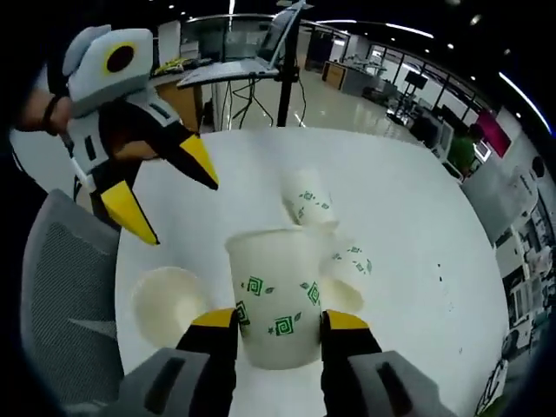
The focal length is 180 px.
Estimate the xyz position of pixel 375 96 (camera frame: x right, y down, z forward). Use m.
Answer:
(2.470, -3.195, 3.371)

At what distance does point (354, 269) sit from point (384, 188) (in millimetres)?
289

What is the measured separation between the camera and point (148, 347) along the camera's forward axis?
150 mm

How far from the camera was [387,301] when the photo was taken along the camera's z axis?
23.4cm

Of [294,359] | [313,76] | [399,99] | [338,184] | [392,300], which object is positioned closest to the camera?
[294,359]

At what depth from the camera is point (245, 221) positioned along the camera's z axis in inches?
11.10

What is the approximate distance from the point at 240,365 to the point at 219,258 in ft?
0.488

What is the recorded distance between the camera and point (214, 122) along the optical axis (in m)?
1.582

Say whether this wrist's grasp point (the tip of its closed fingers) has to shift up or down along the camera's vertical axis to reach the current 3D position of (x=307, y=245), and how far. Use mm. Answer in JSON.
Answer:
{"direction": "up", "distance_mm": 42}

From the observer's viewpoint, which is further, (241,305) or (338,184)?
(338,184)

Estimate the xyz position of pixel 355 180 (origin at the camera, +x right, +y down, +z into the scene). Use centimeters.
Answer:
(17.3, -9.3, 38.0)

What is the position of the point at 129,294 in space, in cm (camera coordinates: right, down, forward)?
(-22.0, 10.7, 18.5)

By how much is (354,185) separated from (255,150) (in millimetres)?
231

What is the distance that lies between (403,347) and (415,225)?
0.879 ft

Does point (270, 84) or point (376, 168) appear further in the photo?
point (270, 84)

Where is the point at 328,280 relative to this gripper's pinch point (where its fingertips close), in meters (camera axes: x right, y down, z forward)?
(0.044, 0.011, 0.065)

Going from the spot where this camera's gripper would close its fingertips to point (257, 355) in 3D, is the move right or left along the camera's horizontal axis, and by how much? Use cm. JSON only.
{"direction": "left", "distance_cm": 2.3}

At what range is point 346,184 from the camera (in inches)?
14.38

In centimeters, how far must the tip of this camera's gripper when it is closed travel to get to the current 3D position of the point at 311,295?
3.8

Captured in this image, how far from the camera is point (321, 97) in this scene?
9.414 feet

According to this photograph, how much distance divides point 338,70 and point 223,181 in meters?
4.667

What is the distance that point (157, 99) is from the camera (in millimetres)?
113

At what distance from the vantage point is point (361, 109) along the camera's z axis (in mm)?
2936

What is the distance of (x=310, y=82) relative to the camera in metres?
3.637

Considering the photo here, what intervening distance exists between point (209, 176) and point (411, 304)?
0.352 m

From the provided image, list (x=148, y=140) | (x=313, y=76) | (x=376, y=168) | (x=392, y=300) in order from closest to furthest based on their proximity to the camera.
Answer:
(x=148, y=140)
(x=392, y=300)
(x=376, y=168)
(x=313, y=76)
